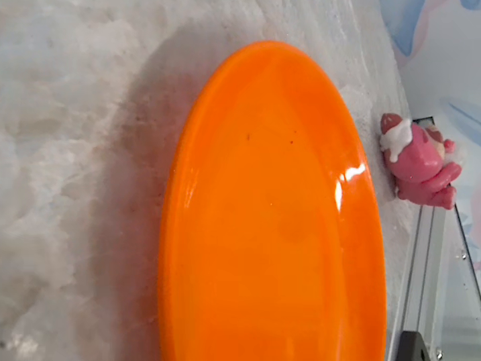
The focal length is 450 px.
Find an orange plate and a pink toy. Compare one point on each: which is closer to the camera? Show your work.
Orange plate: at (269, 270), depth ~ 16.4 cm
Pink toy: at (419, 160), depth ~ 27.6 cm
Comparison: 16.4 < 27.6
Answer: orange plate
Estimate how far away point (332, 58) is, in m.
0.247
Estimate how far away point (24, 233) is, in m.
0.098
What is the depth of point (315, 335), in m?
0.186
